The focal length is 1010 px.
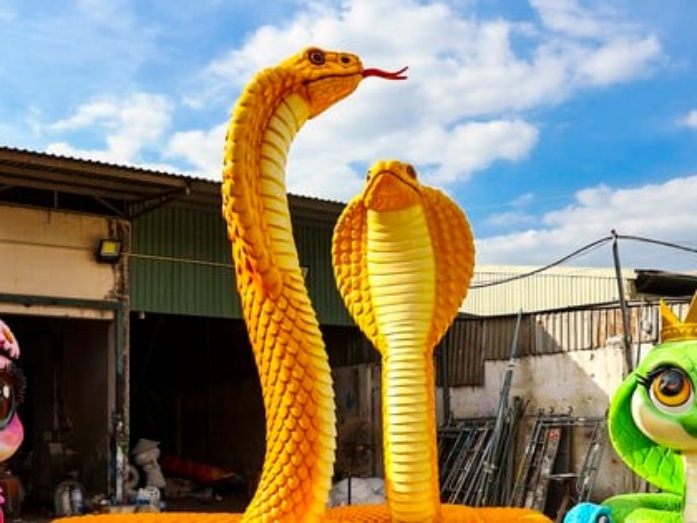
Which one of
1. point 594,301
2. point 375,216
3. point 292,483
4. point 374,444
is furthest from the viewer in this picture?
point 594,301

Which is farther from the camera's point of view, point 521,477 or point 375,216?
point 521,477

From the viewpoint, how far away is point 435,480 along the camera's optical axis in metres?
4.95

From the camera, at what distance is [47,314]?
11150 millimetres

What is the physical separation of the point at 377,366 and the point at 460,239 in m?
9.38

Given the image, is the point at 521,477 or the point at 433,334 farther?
the point at 521,477

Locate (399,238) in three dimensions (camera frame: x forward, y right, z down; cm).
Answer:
(517, 26, -12)

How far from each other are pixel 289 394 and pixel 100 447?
28.9 feet

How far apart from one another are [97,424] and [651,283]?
26.7ft

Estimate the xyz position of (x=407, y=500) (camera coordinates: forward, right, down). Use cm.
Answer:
(482, 28, 113)

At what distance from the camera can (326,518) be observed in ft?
16.7

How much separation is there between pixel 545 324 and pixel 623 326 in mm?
1246

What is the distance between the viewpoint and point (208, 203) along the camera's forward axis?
490 inches

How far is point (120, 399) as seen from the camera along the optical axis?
11911mm

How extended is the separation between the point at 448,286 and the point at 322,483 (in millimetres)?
1462

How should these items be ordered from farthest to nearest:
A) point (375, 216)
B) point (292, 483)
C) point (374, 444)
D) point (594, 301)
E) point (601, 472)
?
point (594, 301), point (374, 444), point (601, 472), point (375, 216), point (292, 483)

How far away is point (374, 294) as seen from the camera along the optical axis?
17.2 ft

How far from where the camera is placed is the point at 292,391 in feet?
13.9

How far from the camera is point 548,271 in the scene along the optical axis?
1820 centimetres

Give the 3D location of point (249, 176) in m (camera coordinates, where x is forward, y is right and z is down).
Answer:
(4.27, -0.42, -0.36)

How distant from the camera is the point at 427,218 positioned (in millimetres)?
5227

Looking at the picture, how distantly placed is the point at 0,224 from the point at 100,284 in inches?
53.9

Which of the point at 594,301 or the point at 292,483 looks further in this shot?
the point at 594,301
